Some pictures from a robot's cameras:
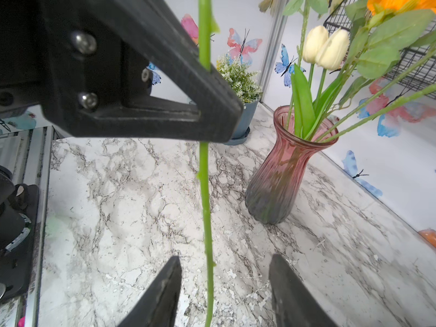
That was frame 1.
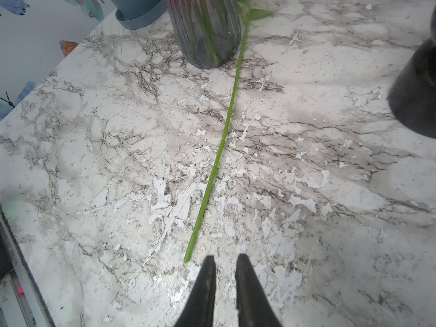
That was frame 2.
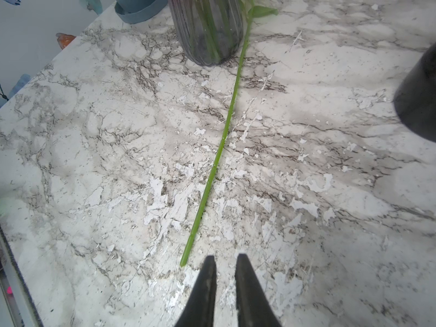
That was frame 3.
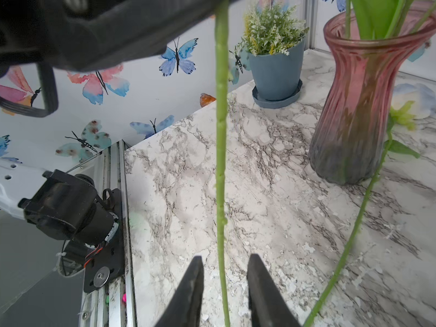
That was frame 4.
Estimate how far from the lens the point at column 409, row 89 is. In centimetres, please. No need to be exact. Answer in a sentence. Its depth is about 32 cm.
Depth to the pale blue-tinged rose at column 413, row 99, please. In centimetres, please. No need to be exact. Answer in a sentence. It's about 31 cm away.
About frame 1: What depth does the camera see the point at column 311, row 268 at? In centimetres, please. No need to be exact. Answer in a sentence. The depth is 34 cm.
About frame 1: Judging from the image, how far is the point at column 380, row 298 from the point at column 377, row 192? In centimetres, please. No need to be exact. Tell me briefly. 28 cm
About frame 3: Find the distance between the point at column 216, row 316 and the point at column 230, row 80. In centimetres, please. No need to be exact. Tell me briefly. About 27 cm.
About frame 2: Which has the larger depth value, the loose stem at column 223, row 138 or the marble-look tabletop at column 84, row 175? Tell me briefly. Looks like the marble-look tabletop.
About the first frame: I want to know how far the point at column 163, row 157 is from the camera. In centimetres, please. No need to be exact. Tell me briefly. 49 cm or so.
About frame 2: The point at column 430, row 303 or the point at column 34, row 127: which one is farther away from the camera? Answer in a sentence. The more distant is the point at column 34, row 127.
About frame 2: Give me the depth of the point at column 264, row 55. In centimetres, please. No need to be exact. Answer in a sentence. It's about 29 cm away.
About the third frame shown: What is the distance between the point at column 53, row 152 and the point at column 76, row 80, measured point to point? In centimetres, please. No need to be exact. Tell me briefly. Somewhere around 16 cm.
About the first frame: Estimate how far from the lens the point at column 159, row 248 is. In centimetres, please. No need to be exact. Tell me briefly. About 34 cm.
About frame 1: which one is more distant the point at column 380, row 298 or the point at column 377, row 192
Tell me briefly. The point at column 377, row 192, by depth.
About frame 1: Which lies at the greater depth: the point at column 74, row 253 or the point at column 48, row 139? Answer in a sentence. It's the point at column 48, row 139.
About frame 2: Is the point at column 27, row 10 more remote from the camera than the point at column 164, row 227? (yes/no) yes
